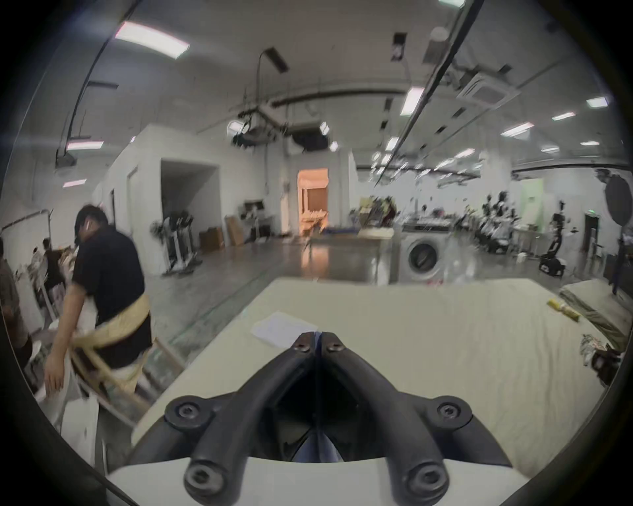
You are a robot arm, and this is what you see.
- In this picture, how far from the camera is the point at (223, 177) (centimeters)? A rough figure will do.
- 467 cm
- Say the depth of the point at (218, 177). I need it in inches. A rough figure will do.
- 178 in
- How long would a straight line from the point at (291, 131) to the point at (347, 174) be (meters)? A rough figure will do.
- 2.54 m
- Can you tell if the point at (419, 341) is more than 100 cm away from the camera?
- nope
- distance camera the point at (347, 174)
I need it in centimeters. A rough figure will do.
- 640 cm
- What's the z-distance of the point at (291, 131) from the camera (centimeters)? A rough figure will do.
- 496 cm
